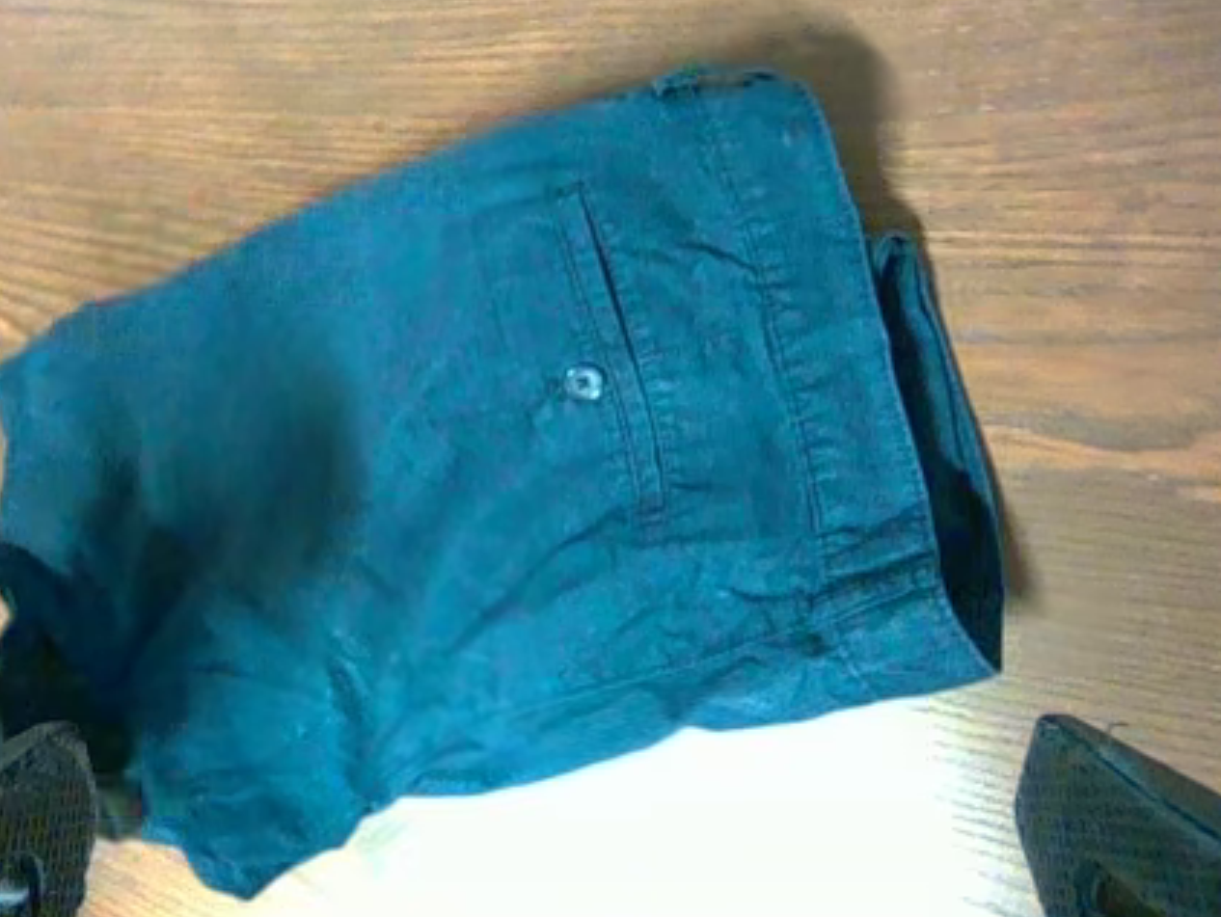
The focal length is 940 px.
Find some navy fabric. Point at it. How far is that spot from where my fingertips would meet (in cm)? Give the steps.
Where the fingertips would meet: pixel (547, 797), depth: about 9.5 cm
Navy fabric: pixel (496, 484), depth: about 39.1 cm
Ahead = object depth - fingertip depth = 39.1 - 9.5 = 29.6 cm
Right of the fingertips: about -2.2 cm
Down from the fingertips: about -2.2 cm
Total distance = sqrt(ahead^2 + right^2 + down^2) = sqrt(29.6^2 + (-2.2)^2 + (-2.2)^2) = 29.8 cm
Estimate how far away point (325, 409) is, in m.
0.430
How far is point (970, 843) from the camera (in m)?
0.348
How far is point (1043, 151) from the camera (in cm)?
34.2
